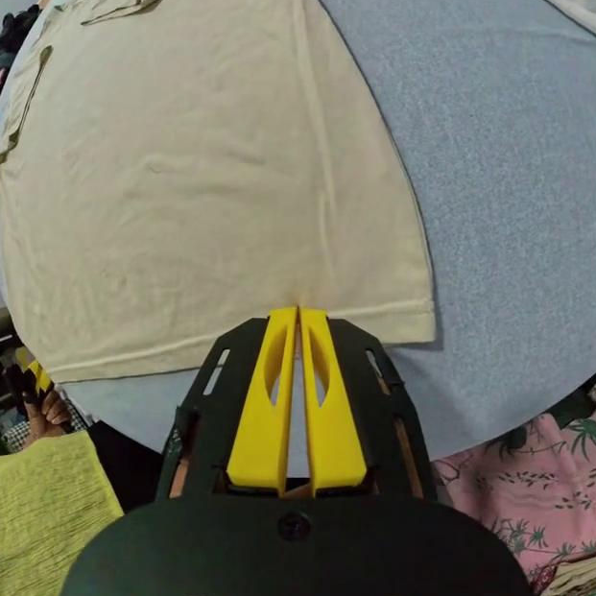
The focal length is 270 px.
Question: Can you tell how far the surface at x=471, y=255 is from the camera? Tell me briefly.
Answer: The camera is 7.1 inches from the surface at x=471, y=255.

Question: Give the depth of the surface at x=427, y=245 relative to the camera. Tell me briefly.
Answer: About 7.5 inches from the camera.

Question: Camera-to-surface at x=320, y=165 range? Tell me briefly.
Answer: 7.9 inches.

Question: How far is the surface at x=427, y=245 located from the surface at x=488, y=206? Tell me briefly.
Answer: approx 2.4 inches

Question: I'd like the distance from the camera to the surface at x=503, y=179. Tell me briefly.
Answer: The depth is 6.4 inches.

